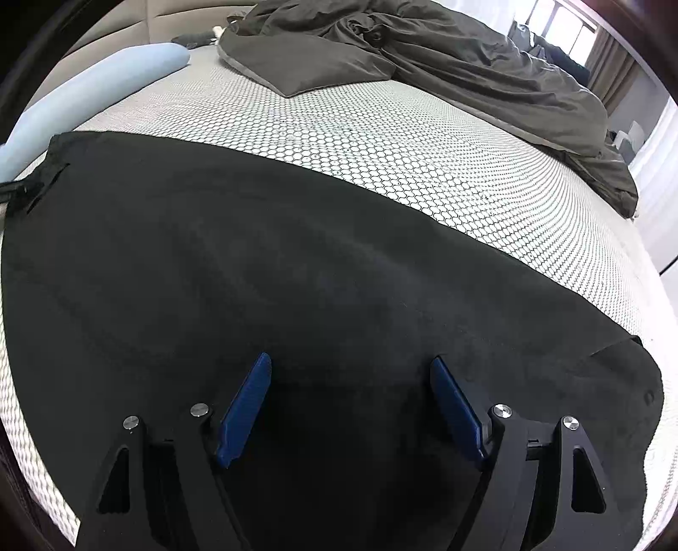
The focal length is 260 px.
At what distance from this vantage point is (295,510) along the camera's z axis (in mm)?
89

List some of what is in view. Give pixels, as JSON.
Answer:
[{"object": "black pants", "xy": [297, 263]}, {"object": "mattress", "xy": [424, 170]}]
